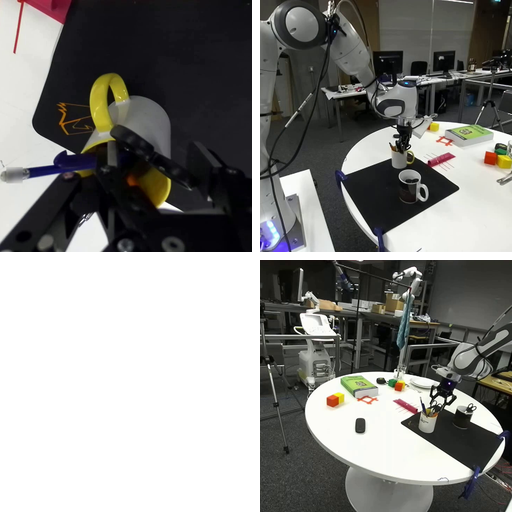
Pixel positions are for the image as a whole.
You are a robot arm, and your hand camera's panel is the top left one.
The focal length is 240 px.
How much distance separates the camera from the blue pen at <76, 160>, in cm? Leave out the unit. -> 18.0
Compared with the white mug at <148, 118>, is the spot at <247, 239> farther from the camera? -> No.
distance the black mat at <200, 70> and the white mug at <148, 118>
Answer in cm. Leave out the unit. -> 7.7
